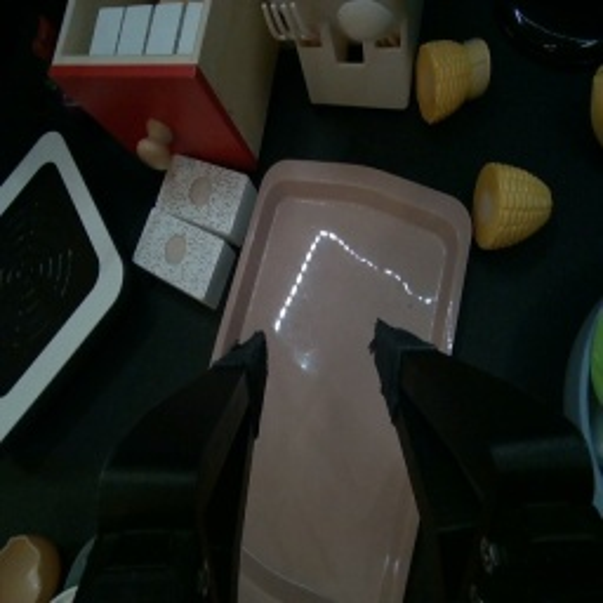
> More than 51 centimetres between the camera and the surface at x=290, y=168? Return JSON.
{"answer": false}
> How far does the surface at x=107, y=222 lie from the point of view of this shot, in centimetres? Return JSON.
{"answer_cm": 29.5}
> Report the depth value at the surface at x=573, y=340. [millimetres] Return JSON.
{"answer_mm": 212}
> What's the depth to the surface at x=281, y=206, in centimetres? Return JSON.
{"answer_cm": 28.2}
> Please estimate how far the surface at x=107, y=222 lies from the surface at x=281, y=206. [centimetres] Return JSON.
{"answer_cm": 14.1}
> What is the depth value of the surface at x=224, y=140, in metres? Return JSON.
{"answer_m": 0.263}
